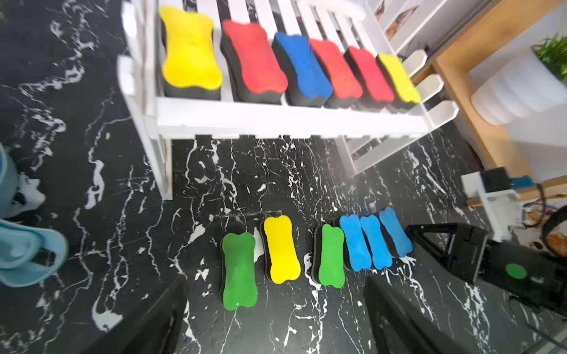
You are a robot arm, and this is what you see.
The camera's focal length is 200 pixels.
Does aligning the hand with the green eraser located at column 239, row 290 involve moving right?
nope
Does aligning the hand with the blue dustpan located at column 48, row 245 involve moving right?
nope
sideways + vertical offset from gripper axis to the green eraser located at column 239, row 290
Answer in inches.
The gripper should go 1.6 in left and 4.3 in down.
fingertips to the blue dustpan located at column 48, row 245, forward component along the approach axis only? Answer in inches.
It's 2.2 in.
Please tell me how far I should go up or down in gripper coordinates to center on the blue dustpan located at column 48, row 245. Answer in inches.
It's 1.3 in down in the gripper's frame.
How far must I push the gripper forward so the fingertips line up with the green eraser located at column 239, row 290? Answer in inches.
2.8 in.
